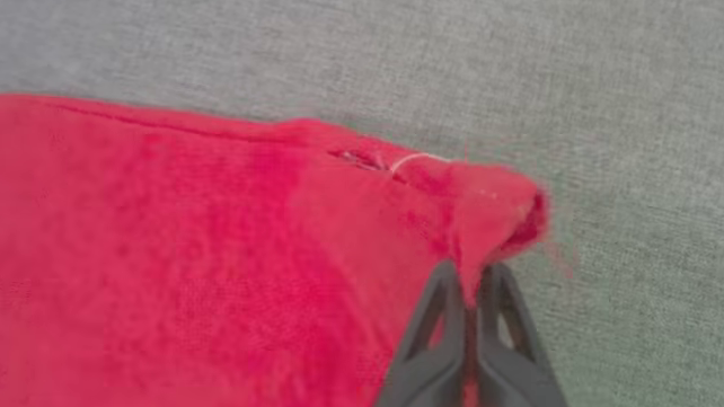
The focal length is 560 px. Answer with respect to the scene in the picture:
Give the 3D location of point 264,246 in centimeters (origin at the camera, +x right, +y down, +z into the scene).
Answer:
(-2.7, 1.2, 17.0)

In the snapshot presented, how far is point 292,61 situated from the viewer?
201mm

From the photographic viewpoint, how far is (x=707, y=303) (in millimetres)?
155

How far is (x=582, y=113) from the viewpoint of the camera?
0.581ft

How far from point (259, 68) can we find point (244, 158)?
4.1 cm

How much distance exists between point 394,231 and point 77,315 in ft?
0.31

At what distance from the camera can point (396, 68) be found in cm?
19.3

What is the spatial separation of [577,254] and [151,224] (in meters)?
0.13

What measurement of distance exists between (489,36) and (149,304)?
5.44 inches

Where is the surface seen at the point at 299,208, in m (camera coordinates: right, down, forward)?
(-0.018, 0.001, 0.170)

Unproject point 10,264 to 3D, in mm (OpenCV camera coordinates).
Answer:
(-104, 18, 186)

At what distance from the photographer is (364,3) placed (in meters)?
0.20

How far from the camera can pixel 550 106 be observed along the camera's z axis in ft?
0.59

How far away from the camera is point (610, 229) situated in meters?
0.17

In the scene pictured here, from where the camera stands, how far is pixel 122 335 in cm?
17.3

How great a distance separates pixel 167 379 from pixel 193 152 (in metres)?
0.07

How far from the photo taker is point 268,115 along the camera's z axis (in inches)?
7.71

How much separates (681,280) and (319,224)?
0.11m
